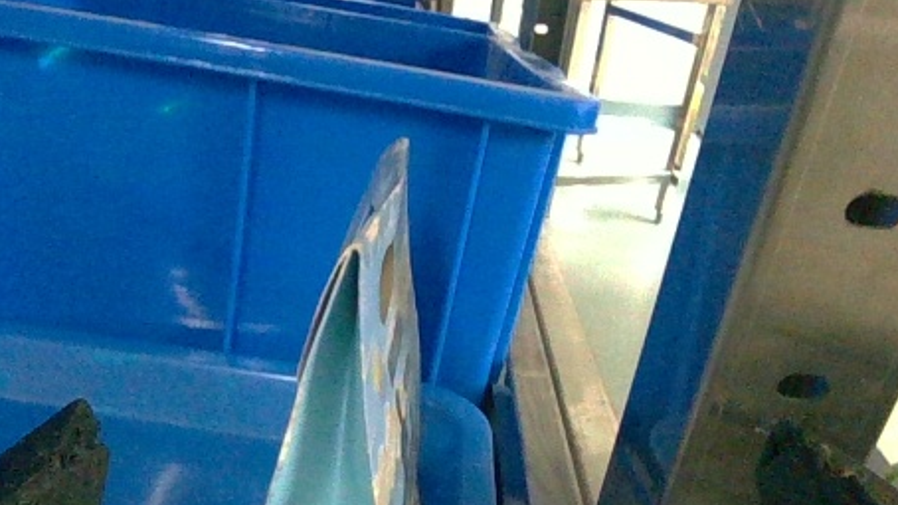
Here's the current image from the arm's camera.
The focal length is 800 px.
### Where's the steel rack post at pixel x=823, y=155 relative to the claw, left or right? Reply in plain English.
Looks like right.

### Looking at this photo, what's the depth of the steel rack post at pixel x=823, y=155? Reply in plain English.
The steel rack post at pixel x=823, y=155 sits about 17.3 cm away.

